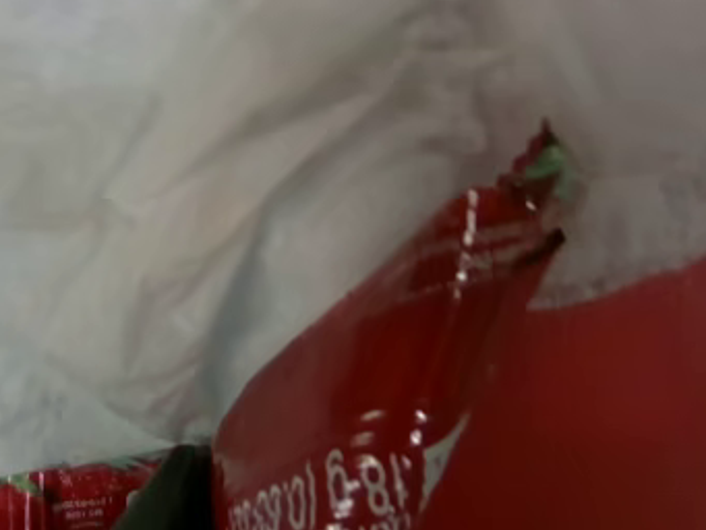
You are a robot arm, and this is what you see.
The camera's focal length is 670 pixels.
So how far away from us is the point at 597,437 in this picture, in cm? 11.4 cm.
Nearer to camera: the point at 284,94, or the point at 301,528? The point at 301,528.
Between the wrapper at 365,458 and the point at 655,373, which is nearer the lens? The wrapper at 365,458.
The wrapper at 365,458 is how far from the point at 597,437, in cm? 6.2 cm.
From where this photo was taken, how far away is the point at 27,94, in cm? 10.5 cm.
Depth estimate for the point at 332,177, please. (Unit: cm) 11.3 cm.
